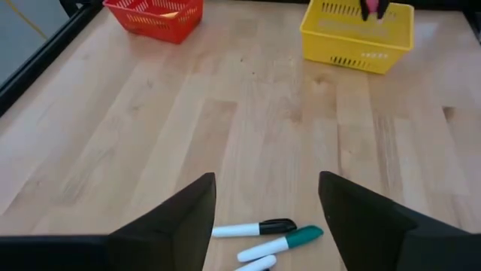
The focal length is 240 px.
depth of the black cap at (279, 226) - 0.250 meters.
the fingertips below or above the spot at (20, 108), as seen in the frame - Below.
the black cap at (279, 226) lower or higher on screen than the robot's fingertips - Lower.
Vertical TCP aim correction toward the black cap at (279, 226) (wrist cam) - Down.
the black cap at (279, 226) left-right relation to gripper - Right.
